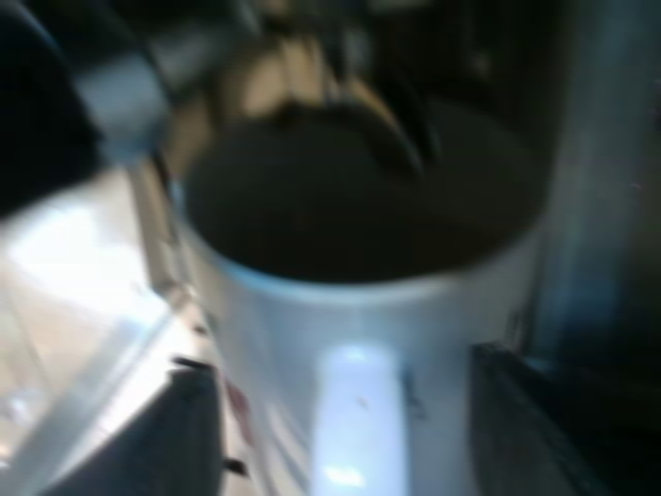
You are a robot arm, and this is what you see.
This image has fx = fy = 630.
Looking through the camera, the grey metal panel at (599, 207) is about 175 millimetres away.
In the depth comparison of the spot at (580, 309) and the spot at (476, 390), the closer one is the spot at (476, 390).
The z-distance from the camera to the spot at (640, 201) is 168 millimetres.
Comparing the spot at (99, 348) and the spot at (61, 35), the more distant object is the spot at (99, 348).
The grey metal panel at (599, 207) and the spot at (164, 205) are 146 millimetres apart.
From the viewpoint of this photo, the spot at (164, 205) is 230 millimetres away.
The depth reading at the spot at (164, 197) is 224 millimetres.
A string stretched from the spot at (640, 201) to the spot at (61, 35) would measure 146 millimetres.
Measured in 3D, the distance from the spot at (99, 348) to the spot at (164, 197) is 63 millimetres.
